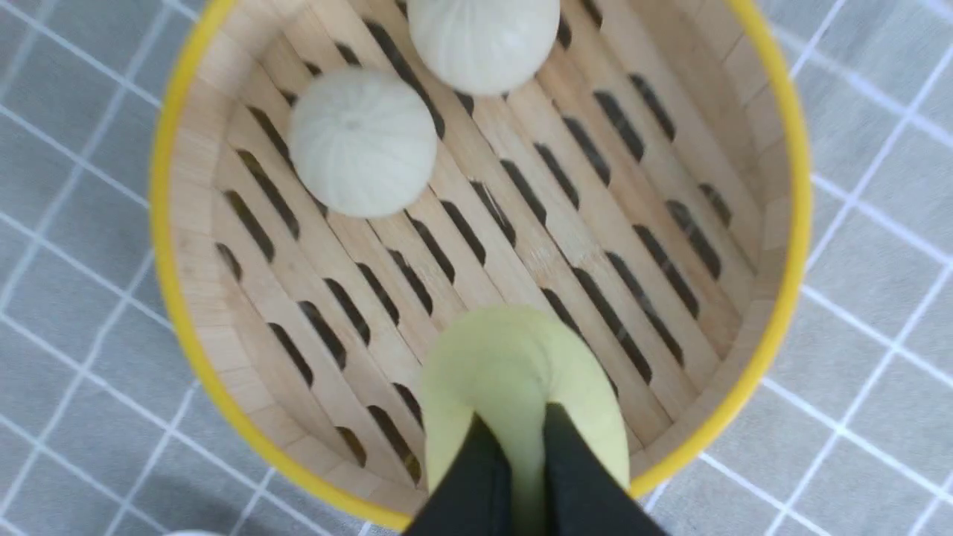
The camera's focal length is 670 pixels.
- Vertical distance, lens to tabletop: 292 mm
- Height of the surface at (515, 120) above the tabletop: 39 mm
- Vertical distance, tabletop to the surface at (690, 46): 48 mm
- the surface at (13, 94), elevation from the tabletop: 0 mm
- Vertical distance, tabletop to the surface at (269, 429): 56 mm
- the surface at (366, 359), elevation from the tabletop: 37 mm
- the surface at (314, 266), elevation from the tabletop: 39 mm
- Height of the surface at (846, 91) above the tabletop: 0 mm
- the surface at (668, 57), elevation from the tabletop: 45 mm
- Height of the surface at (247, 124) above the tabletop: 37 mm
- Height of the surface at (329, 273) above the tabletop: 39 mm
